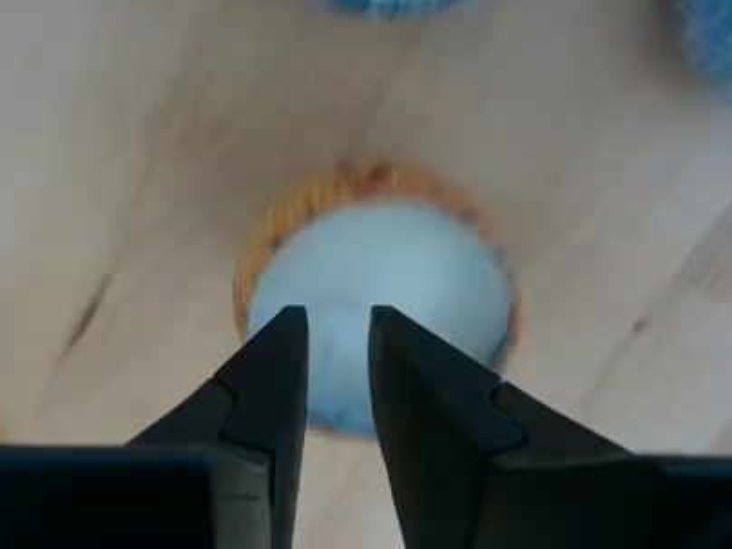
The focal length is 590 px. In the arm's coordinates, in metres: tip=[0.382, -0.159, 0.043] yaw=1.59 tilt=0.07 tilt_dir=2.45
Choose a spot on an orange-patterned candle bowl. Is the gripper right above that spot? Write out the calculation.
Orange-patterned candle bowl: pixel (375, 296)
Going straight down, the gripper lands at: (329, 310)
Gap right in the image ≈ 0.009 m
Gap up in the image ≈ 0.004 m
Image right, in the arm's axes = (cos(yaw), sin(yaw)) = (cos(1.59), sin(1.59)) = (-0.019, 1.000)
Image up, in the arm's axes = (-sin(yaw), cos(yaw)) = (-1.000, -0.019)
Move = gap right · image right + gap up · image up = 0.009 · (-0.019, 1.000) + 0.004 · (-1.000, -0.019) = (-0.004, 0.009) m
Target = tip + move = (0.382, -0.159) + (-0.004, 0.009) = (0.378, -0.150) m
Length of the move = √((-0.004)² + 0.009²) = 0.010 m
Lined up (within 0.02 m)? 0.010 < 0.02, so yes
